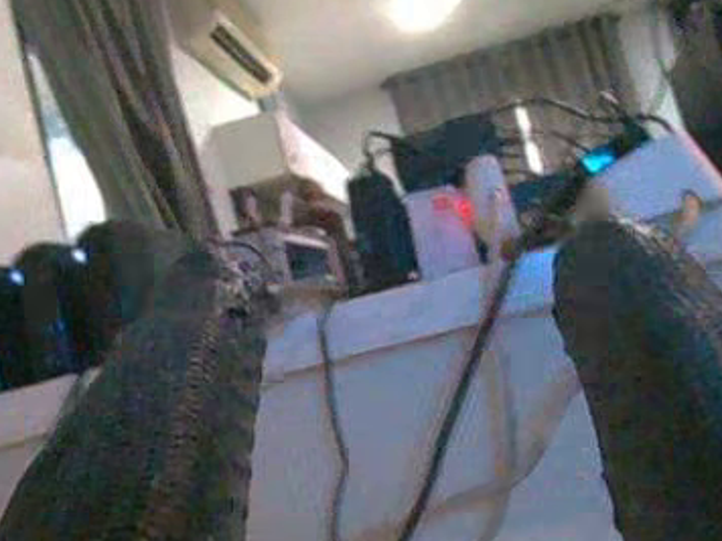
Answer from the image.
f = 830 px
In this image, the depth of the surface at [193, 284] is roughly 8.8 cm.
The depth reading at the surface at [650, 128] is 50.1 cm.
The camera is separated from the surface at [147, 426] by 6.9 cm.
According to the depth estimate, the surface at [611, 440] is 8.8 cm from the camera.
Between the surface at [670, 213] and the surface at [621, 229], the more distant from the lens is the surface at [670, 213].
